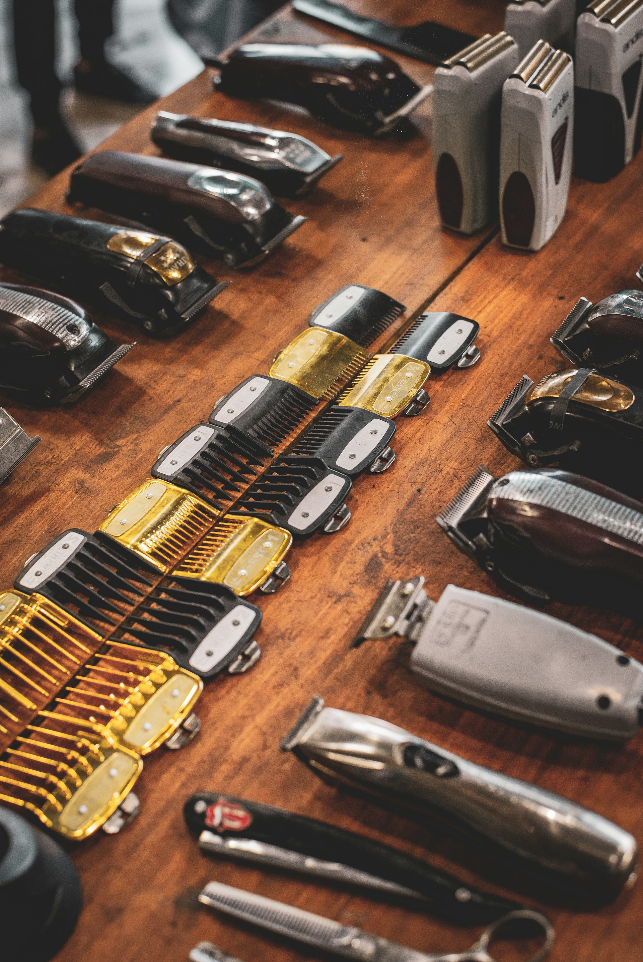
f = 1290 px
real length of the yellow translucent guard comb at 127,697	68 millimetres.
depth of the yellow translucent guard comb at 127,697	533 millimetres.
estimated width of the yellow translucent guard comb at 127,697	45 millimetres.
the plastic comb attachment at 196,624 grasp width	51 millimetres.
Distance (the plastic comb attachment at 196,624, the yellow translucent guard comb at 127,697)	44 millimetres.
